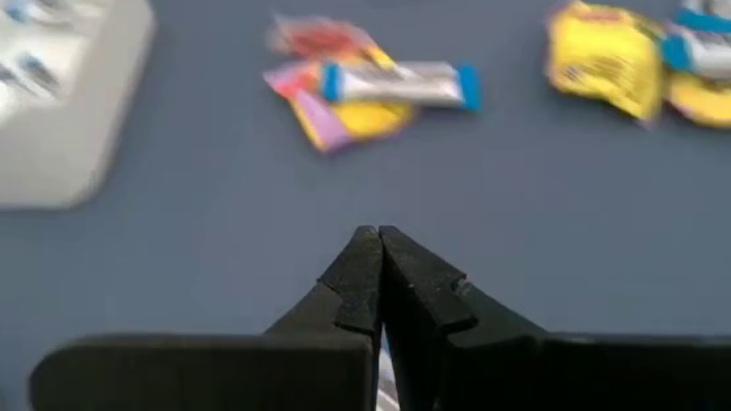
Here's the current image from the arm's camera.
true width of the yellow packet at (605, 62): 0.066 meters.
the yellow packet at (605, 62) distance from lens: 0.239 meters.
